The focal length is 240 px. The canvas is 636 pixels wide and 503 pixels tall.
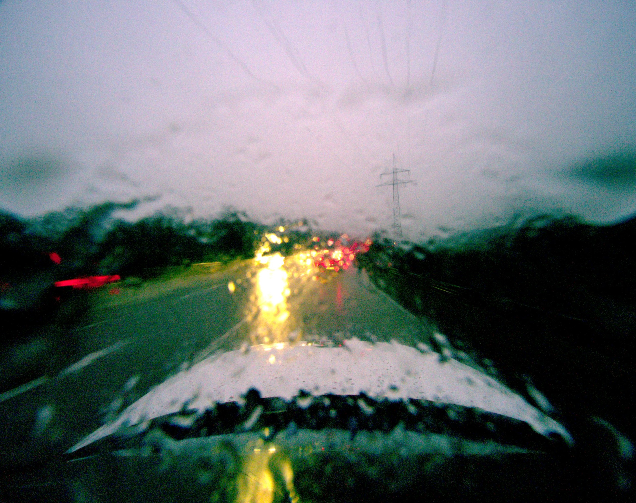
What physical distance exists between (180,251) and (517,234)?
61.0 ft

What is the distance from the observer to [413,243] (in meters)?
19.7

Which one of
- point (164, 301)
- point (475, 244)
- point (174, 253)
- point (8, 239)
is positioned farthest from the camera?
point (8, 239)

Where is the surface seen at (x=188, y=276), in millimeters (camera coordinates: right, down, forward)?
(-8771, 1709, 15554)

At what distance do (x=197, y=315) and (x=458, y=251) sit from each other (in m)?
12.8

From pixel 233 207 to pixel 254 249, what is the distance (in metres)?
9.49

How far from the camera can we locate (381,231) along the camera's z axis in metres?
19.9

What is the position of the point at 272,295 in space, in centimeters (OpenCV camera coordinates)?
(-166, 152, 801)

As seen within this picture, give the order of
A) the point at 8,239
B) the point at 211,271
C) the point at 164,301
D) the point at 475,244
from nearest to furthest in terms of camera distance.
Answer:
1. the point at 164,301
2. the point at 475,244
3. the point at 211,271
4. the point at 8,239

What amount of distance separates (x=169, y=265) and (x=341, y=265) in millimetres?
11217

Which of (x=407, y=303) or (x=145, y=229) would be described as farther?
(x=145, y=229)

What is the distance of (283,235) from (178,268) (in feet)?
130

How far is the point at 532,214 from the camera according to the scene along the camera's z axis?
365 inches

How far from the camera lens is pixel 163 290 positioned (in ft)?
31.5

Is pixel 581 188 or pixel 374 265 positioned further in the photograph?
pixel 374 265

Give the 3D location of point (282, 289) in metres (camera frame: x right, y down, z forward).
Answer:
(-1.60, 1.55, 9.41)

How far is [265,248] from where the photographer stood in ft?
120

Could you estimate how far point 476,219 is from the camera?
11.4 metres

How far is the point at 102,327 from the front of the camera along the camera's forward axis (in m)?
4.98

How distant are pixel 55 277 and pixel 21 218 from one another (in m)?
32.2

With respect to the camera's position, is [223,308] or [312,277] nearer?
[223,308]

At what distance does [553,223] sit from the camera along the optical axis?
7.42 meters

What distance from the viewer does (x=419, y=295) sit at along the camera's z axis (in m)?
7.38
